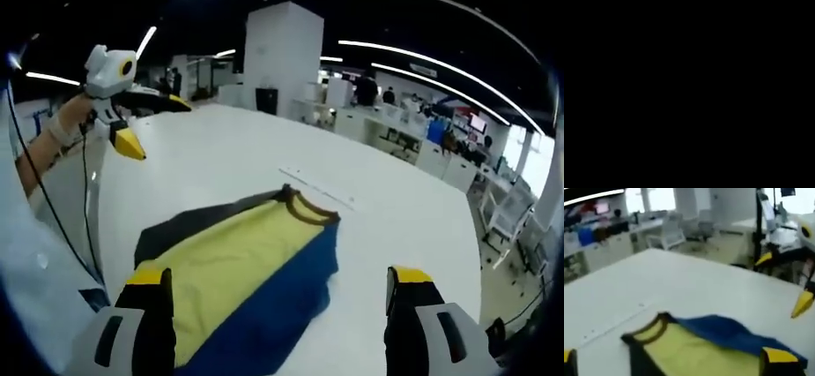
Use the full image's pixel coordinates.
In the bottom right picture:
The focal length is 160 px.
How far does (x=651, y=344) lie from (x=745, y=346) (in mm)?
237

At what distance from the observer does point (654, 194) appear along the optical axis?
585.7 centimetres

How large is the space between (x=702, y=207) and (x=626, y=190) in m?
4.66

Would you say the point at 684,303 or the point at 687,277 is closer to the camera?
the point at 684,303

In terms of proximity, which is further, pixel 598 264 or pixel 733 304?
pixel 598 264

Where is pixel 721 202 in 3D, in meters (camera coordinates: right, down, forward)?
(1.125, -2.607, 4.618)

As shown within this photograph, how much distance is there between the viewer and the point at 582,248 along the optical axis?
176.7cm

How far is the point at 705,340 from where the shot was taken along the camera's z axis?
0.38m

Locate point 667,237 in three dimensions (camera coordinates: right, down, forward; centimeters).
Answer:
(-31.8, -66.8, 222.3)

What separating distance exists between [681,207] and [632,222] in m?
1.60

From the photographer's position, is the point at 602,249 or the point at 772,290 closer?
the point at 772,290

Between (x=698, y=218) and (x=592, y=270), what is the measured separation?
8.364ft

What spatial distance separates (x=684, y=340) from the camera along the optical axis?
1.261 ft

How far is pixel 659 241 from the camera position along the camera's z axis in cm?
218.4

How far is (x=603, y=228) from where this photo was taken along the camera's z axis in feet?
6.62

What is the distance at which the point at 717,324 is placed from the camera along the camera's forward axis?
0.39m

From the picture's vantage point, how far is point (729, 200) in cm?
442.4

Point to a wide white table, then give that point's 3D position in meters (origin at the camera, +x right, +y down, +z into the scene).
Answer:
[646, 283], at (-0.194, 0.004, 0.688)
